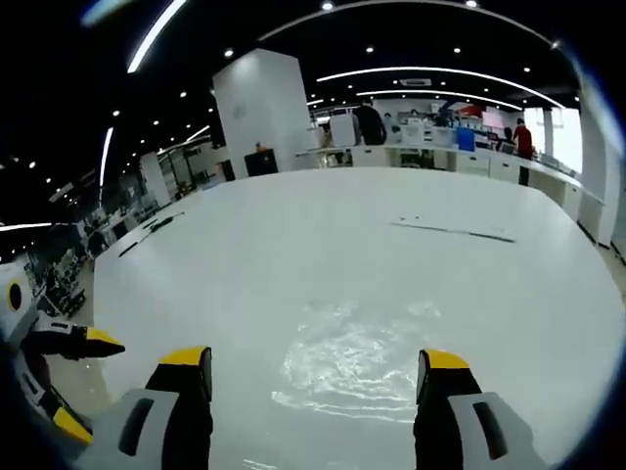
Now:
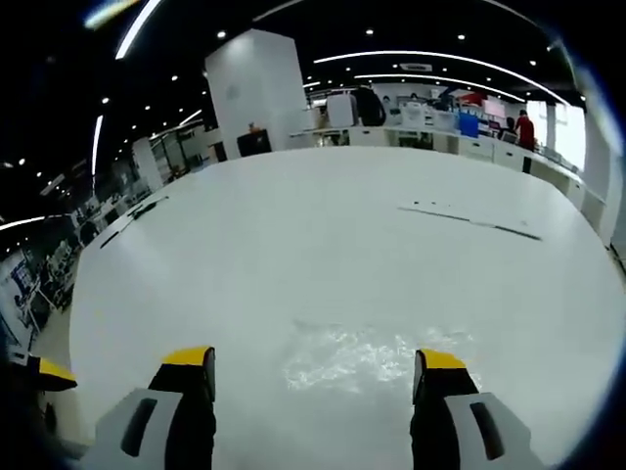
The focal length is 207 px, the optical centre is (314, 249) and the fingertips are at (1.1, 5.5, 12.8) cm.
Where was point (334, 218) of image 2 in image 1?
[335, 231]
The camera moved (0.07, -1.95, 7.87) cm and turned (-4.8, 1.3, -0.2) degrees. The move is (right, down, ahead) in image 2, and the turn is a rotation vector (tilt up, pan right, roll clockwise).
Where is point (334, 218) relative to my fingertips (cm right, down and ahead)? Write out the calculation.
In image 1: (335, 231)
Lens distortion: small
With the camera's turn undone = (335, 231) rotated by (4.8, -1.3, 0.2) degrees = (331, 213)
Disparity in y = 213 - 218 = -5 px, too small to triangulate
Depth by eye ≈ 33.0 cm
Right of the camera = (x - centre x) × depth / focal length = (334 - 314) × 33.0 / 207 = 3.2 cm
Down from the camera = (y - centre y) × depth / focal length = (218 - 249) × 33.0 / 207 = -4.9 cm
From the fingertips = (right, down, depth) - fingertips = (3.2, -4.9, 33.0) - (1.1, 5.5, 12.8) = (2.1, -10.4, 20.2) cm
If I closed now, would that point be between the fingertips? no
